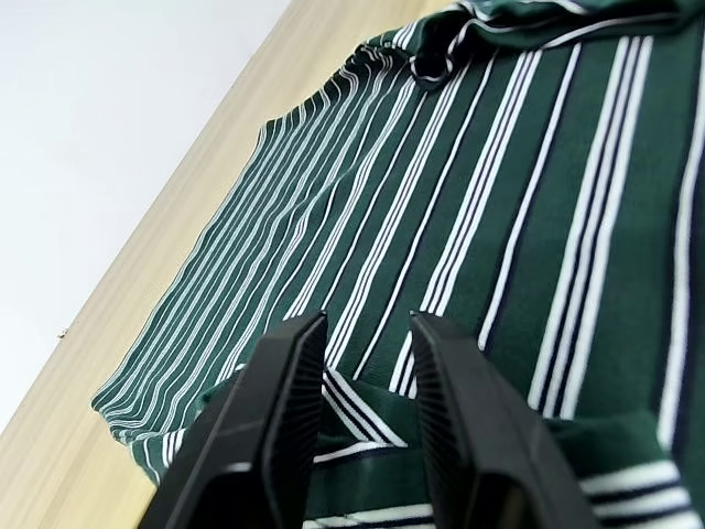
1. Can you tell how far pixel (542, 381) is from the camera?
9.5 cm
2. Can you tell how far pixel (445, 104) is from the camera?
18.4 cm
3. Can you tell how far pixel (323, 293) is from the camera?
17.2 cm
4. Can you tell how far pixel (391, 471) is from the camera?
9.0 cm
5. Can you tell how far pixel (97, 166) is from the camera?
54.1 cm
